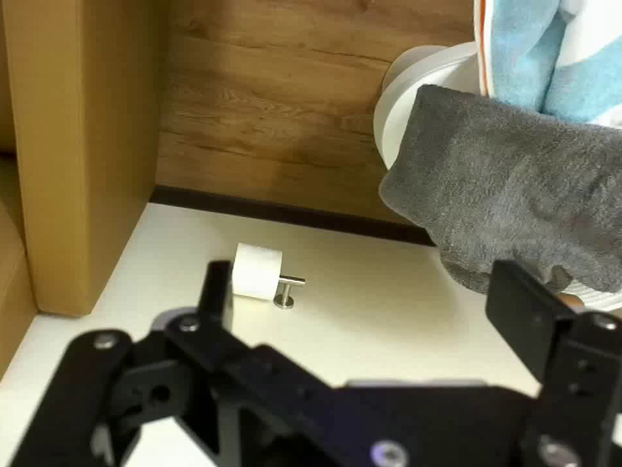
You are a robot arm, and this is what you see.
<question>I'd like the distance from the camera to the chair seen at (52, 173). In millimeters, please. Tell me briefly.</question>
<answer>Depth: 713 mm.</answer>
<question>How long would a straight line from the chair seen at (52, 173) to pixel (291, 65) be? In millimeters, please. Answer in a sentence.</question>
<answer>My estimate is 836 mm.</answer>
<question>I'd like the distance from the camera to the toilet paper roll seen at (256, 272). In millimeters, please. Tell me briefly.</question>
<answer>1039 mm.</answer>
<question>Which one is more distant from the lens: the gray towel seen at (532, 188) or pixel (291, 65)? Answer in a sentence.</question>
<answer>Pixel (291, 65) sits farther back.</answer>
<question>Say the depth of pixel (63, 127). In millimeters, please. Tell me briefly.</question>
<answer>680 mm, roughly.</answer>
